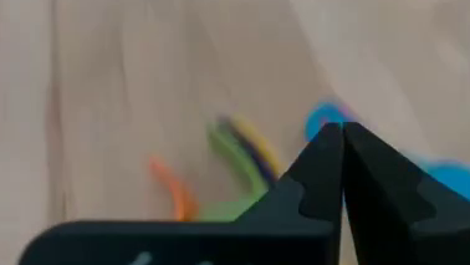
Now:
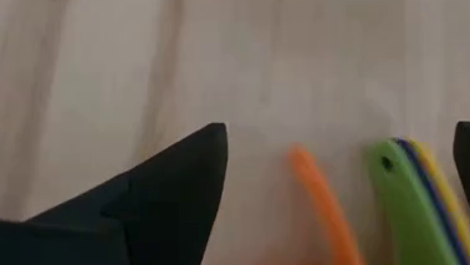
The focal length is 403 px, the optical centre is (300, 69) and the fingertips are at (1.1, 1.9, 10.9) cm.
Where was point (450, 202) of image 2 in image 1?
[260, 145]
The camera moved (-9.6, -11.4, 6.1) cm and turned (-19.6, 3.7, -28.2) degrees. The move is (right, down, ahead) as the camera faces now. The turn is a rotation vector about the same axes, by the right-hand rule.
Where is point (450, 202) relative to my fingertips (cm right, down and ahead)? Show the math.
Match in image 1: (260, 145)
Lens distortion: small
Without the rotation = (260, 145) rotated by (19.6, -3.7, 28.2) degrees = (236, -24)
Disparity in y = -24 - 202 = -226 px
Pixels from centre = -24 - 69 = -93 px
Depth = (focal length * move down - pixels from centre * move ahead) / disparity = (403 * (-11.4) - (-93) * 6.1) / (-226) = (-4594.2 - (-567.3)) / (-226) = -4026.9 / (-226) = 17.8 cm
Right of the camera = (x - centre x) * depth / focal length = (450 - 300) * 17.8 / 403 = 6.6 cm
Down from the camera = (y - centre y) * depth / focal length = (202 - 69) * 17.8 / 403 = 5.9 cm
From the fingertips = (right, down, depth) - fingertips = (6.6, 5.9, 17.8) - (1.1, 1.9, 10.9) = (5.5, 4.0, 6.9) cm
Between the fingers? no
